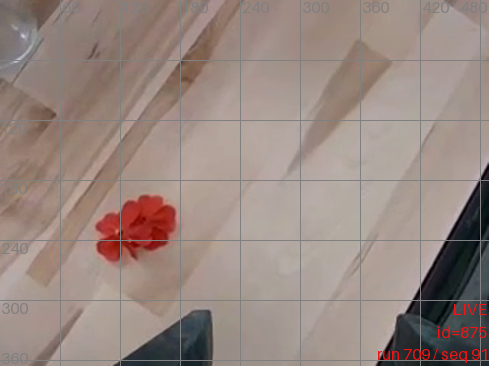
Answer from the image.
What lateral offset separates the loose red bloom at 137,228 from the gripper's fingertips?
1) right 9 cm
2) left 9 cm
2
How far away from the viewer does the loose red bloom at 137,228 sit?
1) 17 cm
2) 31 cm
2
